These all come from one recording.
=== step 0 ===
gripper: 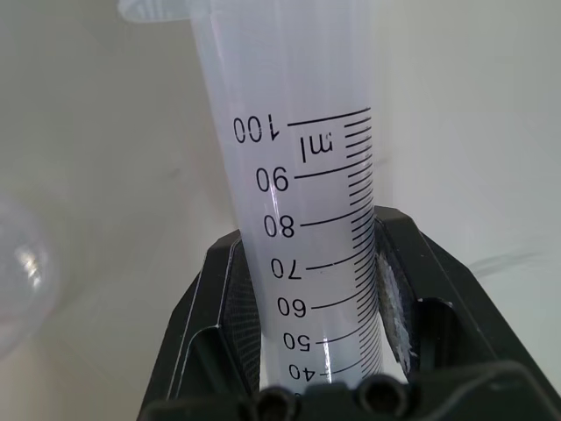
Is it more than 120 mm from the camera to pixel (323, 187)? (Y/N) N
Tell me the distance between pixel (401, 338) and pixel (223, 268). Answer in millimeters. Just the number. 38
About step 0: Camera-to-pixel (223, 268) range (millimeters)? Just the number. 72
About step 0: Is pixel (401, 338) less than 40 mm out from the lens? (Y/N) N
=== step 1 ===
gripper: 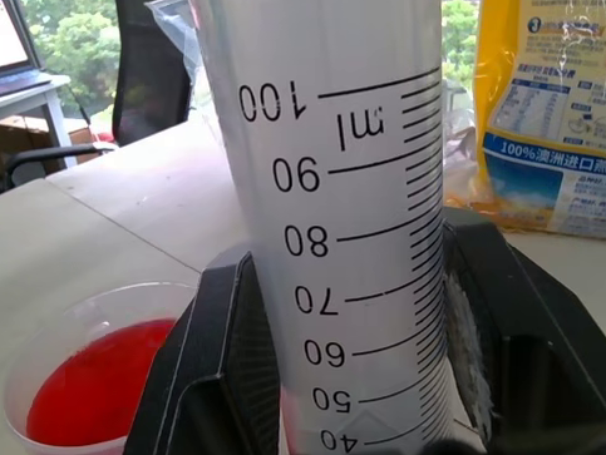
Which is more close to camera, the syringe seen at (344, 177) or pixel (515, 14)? syringe seen at (344, 177)
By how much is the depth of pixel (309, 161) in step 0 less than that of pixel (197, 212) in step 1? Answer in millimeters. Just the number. 415
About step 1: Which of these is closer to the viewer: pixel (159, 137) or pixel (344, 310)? pixel (344, 310)
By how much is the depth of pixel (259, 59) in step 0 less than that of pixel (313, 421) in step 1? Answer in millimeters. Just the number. 20
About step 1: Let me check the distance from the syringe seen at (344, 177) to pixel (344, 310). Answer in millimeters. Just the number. 20
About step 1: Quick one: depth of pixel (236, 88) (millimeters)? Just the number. 65
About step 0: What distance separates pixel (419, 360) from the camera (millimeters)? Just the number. 65
